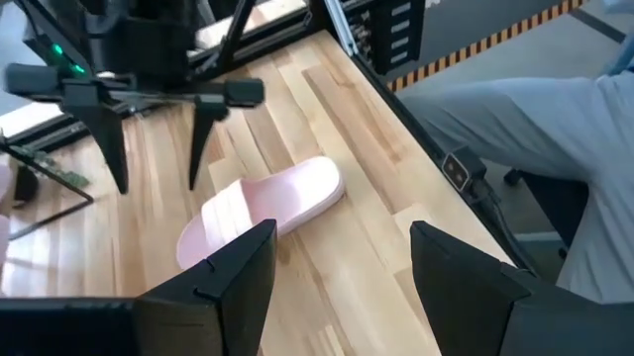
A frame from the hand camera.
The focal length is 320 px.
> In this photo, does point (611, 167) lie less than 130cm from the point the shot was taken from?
yes
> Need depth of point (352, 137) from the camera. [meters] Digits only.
0.522
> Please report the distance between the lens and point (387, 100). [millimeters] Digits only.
550
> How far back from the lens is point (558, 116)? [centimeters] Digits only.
65.4
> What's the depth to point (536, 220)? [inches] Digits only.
44.8
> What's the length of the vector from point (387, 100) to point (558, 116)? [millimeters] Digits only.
389
